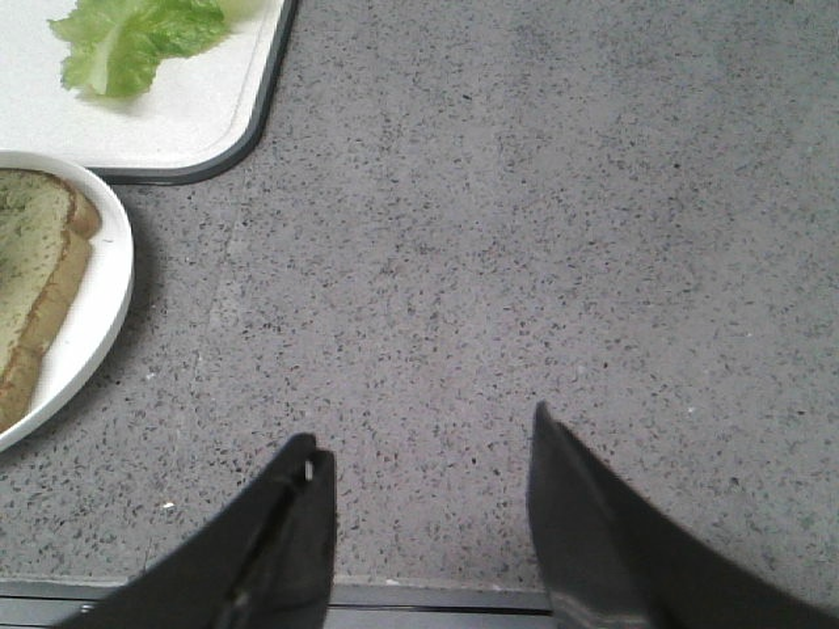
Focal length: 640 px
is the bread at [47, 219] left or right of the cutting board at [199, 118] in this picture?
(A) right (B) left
B

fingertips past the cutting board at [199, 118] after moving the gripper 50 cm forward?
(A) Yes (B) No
A

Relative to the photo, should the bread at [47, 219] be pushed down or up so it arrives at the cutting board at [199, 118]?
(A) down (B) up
B

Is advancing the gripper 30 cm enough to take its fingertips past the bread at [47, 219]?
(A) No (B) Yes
B

